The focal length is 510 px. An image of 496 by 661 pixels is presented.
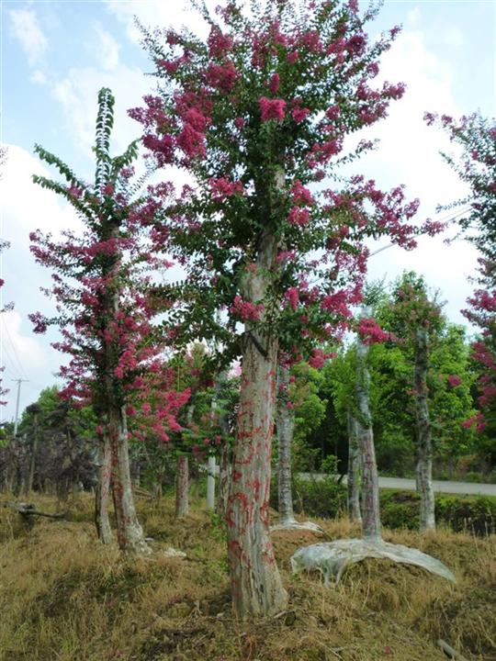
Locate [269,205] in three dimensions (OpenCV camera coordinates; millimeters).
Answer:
(258, -1498, 6109)

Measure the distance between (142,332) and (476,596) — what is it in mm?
6804

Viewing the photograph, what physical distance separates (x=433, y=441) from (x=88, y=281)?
54.0 feet

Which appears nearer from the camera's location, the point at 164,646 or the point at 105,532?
the point at 164,646

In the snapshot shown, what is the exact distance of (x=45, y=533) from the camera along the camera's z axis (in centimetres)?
1226

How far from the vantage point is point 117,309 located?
9.93m

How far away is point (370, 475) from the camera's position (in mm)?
10227

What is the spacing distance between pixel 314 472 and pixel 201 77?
977 inches

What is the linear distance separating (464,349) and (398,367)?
616cm

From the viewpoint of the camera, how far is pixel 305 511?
2275cm

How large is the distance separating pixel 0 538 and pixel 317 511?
540 inches

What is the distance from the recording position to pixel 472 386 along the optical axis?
116 ft

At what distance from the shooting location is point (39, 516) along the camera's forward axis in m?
15.3

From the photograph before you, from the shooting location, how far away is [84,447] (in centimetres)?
2591

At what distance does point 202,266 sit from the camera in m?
6.69

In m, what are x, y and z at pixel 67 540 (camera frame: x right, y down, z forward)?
(-3.78, 4.40, 10.72)

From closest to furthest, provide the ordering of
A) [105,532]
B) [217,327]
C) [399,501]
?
[217,327] → [105,532] → [399,501]

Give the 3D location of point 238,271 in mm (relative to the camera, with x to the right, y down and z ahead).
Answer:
(-112, -690, 5953)

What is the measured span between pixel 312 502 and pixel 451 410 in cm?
818

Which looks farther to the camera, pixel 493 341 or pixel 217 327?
pixel 493 341

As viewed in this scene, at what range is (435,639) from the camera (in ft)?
19.2

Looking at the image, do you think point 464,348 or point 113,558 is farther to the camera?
point 464,348

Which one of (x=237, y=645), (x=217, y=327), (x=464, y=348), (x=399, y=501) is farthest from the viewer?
(x=464, y=348)
